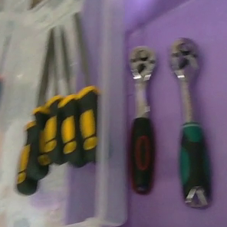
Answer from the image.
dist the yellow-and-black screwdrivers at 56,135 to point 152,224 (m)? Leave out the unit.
0.105

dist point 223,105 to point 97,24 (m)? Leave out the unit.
0.132

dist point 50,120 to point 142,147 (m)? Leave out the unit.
0.079

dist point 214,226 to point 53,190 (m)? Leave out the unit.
0.188

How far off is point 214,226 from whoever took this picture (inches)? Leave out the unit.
8.0

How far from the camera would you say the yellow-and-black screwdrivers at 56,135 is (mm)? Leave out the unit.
217

